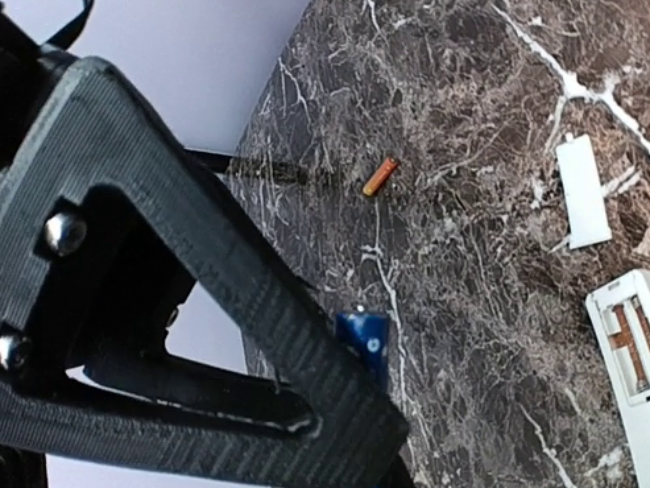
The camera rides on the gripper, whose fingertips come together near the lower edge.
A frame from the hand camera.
Should you shift left or right to be lined up with the orange-red battery seen at (390, 162)? Return JSON.
Answer:
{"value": "right"}
Gripper-to-blue battery seen at (364, 331) alignment offset, please. Use m. Return JSON. Count right and down as positive.
Answer:
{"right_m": 0.001, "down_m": -0.040}
Report the distance the orange-red battery seen at (390, 162) lies ahead of the fingertips along the gripper's heading. Use m. Return JSON.
Answer:
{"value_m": 0.307}
